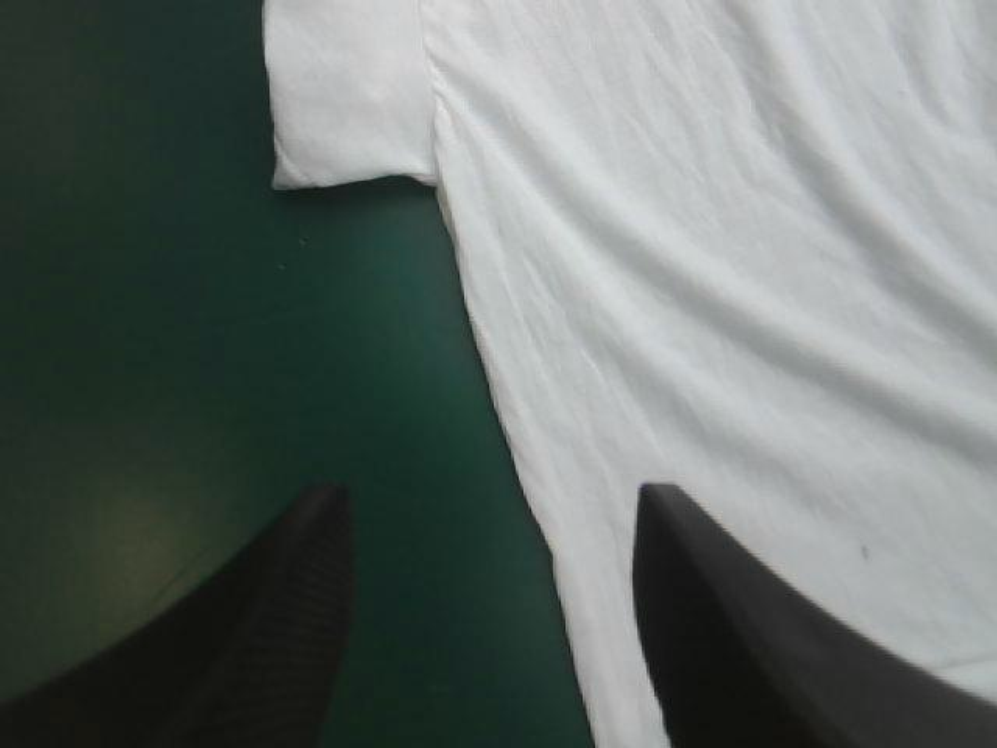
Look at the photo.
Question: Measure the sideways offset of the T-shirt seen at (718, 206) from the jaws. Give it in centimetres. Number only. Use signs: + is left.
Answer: -9.3

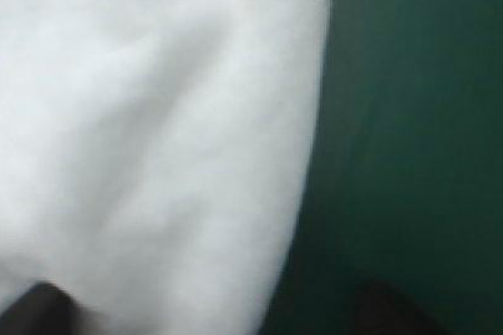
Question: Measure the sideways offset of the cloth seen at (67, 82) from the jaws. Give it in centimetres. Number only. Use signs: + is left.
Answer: 2.6

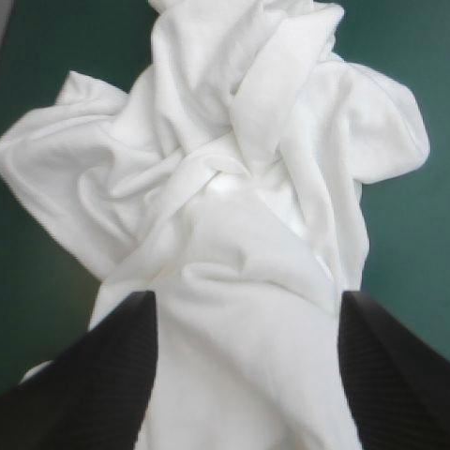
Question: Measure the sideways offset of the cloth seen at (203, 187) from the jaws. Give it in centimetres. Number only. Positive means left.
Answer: 2.1

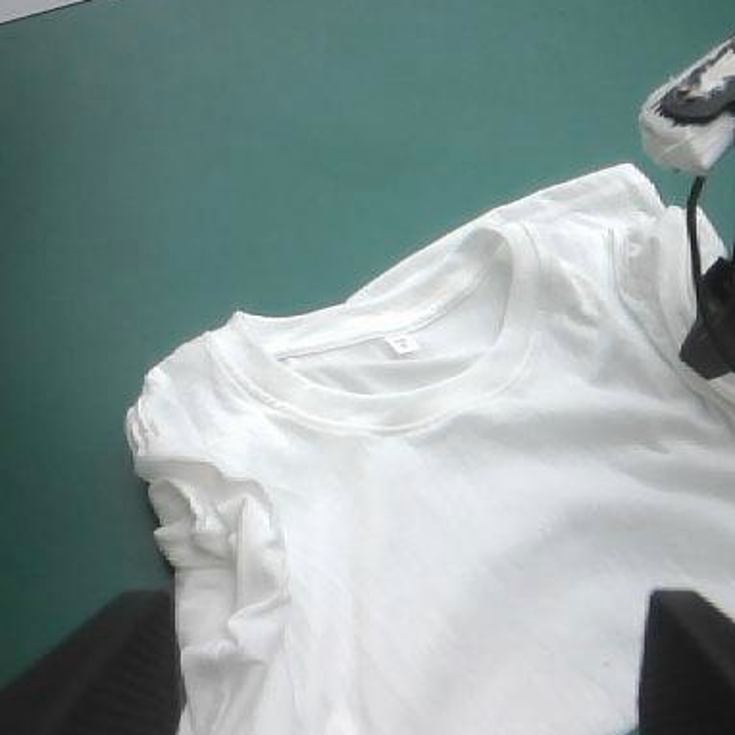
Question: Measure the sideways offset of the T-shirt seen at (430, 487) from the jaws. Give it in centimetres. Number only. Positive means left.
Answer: -1.3

